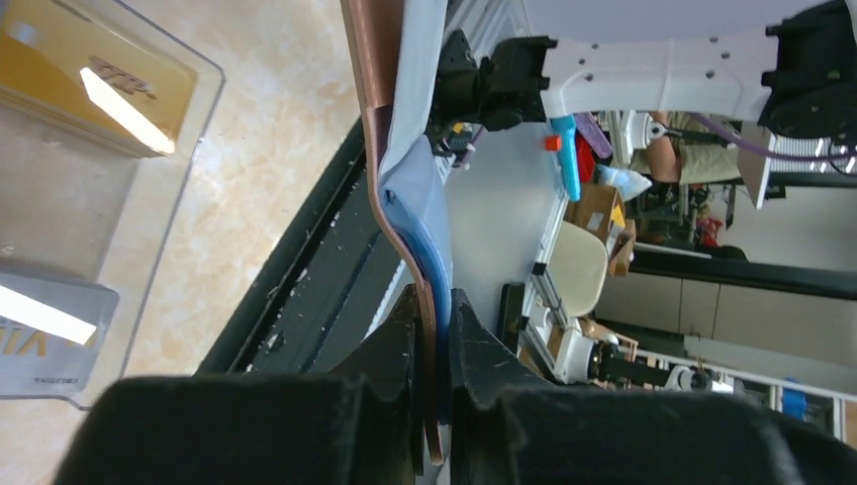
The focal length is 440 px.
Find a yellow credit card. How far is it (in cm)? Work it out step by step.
Location: (90, 75)
Edge pixels: (70, 122), (110, 29)
Size in pixels = sqrt((110 - 70)**2 + (122 - 29)**2) = 101 px
Actual size ~ 5.3 cm
Depth = focal length * actual size / size in pixels = 440 * 5.3 / 101 = 23.1 cm
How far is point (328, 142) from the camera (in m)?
0.415
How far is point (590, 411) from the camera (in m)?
0.032
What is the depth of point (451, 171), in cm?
60.2
